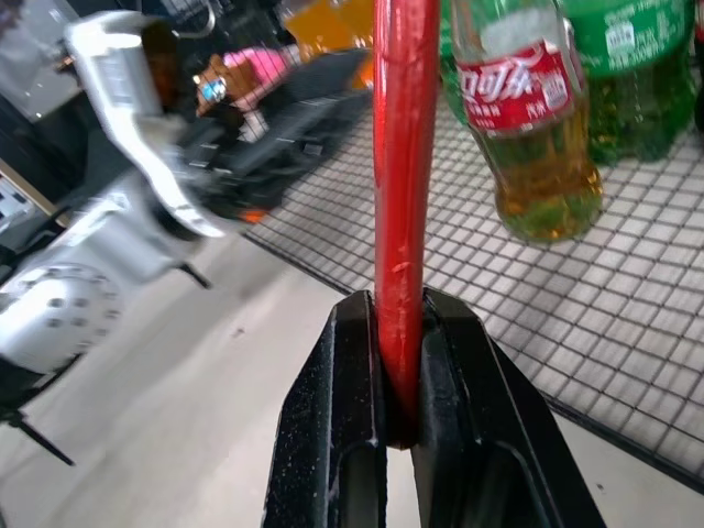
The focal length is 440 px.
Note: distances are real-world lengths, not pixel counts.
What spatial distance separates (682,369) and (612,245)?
0.07m

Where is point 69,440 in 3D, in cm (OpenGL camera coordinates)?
(-20.1, -12.9, -31.3)

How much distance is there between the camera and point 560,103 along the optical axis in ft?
0.60

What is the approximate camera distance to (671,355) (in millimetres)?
168

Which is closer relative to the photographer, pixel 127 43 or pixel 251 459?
pixel 127 43

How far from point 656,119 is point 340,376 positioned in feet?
0.79

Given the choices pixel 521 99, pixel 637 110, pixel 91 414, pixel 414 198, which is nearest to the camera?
pixel 414 198

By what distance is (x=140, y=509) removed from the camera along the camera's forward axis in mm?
239

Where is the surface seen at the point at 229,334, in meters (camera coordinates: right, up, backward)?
(-0.083, -0.050, -0.311)

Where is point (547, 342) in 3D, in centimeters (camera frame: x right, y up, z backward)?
(9.3, -3.6, -19.7)

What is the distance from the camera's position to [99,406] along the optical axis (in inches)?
12.78

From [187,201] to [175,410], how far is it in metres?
0.15

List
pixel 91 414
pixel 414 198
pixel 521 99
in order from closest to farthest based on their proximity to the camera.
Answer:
pixel 414 198 → pixel 521 99 → pixel 91 414

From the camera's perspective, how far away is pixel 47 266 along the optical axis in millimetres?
232

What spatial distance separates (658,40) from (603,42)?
22mm

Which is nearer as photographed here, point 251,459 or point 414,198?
point 414,198

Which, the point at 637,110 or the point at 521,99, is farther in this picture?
the point at 637,110

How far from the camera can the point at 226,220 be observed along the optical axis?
231 millimetres

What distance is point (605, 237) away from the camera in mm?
224

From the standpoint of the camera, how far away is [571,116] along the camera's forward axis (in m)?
0.19

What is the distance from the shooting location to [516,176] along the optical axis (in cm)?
21.5

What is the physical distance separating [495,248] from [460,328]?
0.630 feet

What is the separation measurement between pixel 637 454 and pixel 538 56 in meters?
0.16
